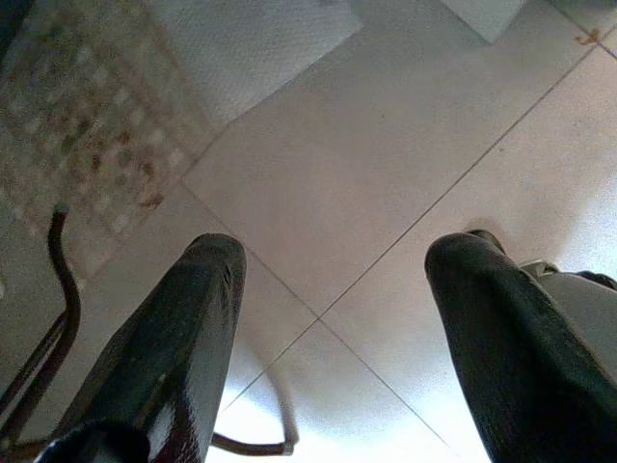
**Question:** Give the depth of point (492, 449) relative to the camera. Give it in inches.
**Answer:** 3.0 inches.

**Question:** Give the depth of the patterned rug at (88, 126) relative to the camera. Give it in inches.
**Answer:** 28.0 inches.

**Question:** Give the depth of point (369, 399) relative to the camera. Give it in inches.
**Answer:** 26.0 inches.

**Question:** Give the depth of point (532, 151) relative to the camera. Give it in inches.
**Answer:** 22.3 inches.

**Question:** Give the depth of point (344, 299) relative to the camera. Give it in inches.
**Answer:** 25.6 inches.

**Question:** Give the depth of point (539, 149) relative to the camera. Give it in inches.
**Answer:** 22.2 inches.

